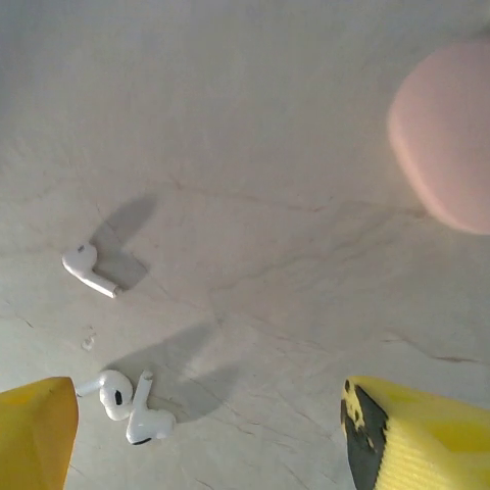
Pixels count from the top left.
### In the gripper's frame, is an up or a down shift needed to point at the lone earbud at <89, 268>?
down

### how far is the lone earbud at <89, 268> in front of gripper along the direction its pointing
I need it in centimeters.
10.1 centimeters

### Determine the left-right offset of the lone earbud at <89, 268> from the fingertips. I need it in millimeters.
56 millimeters to the left

